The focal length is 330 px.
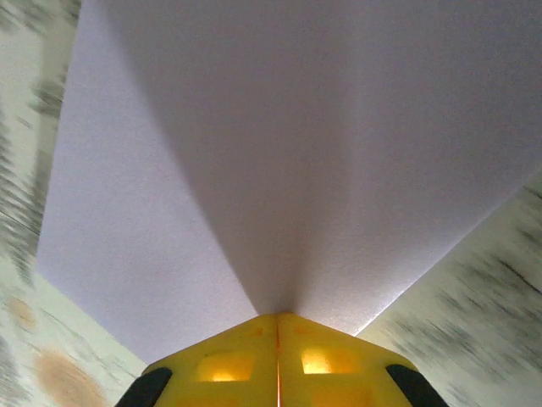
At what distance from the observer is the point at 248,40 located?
2.76 inches

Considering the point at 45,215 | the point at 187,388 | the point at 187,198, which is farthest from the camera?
the point at 45,215

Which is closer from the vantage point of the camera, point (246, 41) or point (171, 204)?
point (246, 41)

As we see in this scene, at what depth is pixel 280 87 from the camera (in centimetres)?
7.1

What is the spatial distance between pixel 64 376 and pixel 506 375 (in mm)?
167

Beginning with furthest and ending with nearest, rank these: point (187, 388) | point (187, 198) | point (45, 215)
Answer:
point (45, 215) → point (187, 198) → point (187, 388)

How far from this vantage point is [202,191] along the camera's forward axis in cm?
8.7

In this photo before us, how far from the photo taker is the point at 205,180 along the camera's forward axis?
85 millimetres

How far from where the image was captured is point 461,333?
0.253 feet

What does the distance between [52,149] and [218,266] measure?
0.06m

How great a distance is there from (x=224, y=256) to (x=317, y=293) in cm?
2.7

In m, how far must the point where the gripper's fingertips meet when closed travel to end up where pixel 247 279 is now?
0.02

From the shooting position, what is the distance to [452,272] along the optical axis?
0.239ft

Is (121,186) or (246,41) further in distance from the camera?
(121,186)

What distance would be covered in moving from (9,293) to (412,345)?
155 millimetres

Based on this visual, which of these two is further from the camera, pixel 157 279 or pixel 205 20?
pixel 157 279

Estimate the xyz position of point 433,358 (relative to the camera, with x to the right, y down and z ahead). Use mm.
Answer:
(40, 39, 82)

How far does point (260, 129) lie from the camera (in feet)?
0.25

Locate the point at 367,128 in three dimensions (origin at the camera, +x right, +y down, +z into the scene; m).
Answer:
(0.019, -0.015, 0.068)

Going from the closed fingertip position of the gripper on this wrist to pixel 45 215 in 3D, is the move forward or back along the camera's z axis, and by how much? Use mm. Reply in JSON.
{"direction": "forward", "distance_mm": 19}

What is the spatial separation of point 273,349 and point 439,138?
55 millimetres

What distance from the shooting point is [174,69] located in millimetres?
78

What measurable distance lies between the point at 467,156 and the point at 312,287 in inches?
1.85

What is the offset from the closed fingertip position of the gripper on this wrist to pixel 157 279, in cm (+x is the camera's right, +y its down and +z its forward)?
(-3.8, -1.2, 1.1)

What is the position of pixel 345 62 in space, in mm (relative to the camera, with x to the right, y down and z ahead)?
(14, -28, 65)

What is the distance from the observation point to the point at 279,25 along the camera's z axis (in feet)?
0.22

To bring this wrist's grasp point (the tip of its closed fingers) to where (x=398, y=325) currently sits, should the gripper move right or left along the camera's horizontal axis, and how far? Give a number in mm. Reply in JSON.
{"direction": "right", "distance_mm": 30}
